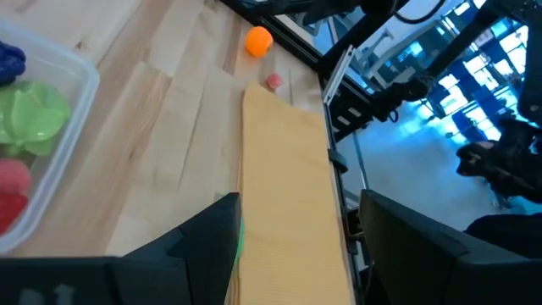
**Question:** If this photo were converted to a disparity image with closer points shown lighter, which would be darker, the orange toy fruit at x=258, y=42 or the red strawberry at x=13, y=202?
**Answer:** The orange toy fruit

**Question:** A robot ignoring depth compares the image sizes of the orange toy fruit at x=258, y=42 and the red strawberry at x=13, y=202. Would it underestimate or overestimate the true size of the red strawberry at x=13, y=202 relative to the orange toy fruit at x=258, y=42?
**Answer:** Overestimate

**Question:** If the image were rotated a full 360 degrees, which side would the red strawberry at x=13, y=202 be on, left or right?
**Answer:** Left

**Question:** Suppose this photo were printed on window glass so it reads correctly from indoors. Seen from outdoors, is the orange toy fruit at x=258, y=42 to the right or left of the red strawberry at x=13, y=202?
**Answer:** Left

